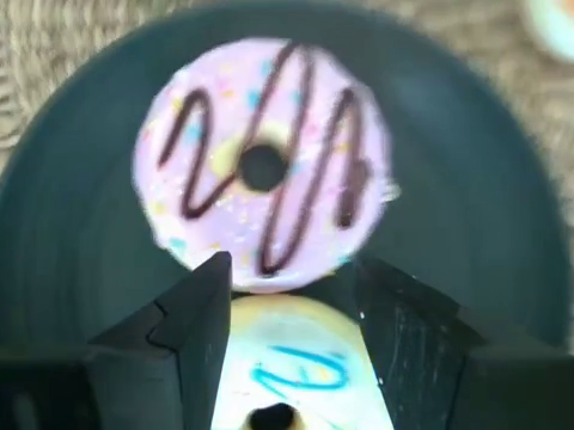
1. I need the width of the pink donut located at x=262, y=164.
8.1 cm
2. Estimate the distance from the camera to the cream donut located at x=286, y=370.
11.9 cm
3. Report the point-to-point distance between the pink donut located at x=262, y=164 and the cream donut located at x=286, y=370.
6.5 cm
